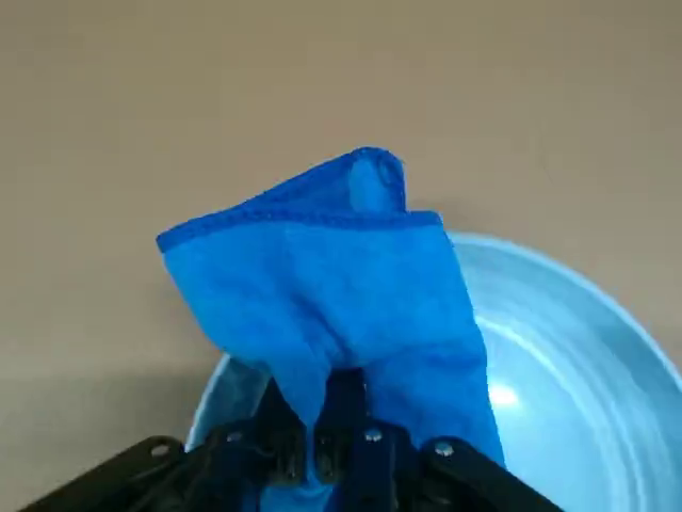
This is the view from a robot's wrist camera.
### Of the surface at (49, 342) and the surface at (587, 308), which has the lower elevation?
the surface at (49, 342)

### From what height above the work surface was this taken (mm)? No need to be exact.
roughly 187 mm

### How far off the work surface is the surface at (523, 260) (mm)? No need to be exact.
roughly 26 mm

